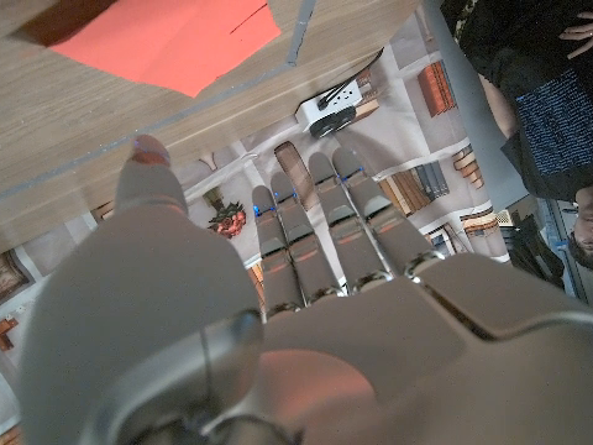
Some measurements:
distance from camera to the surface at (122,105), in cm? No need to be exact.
28
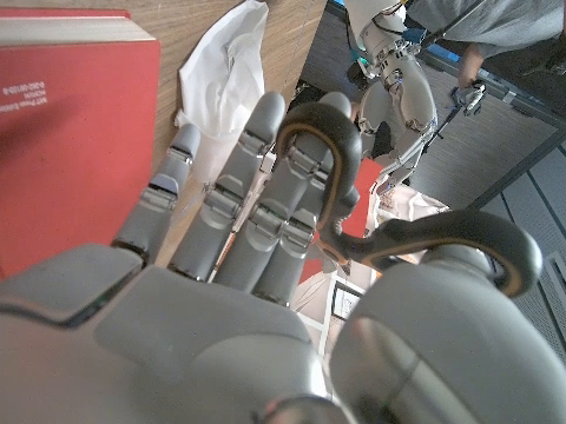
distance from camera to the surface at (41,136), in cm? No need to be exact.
15
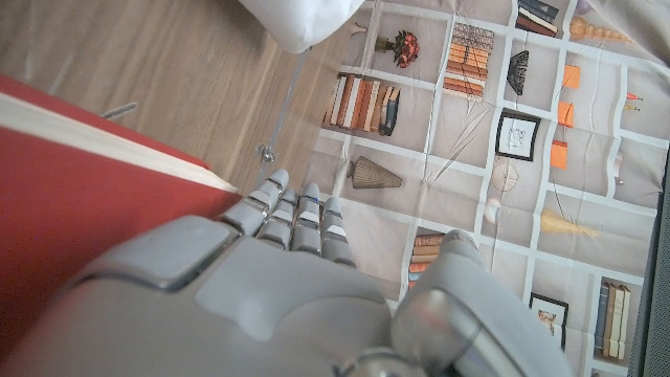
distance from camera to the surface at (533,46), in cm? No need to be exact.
60
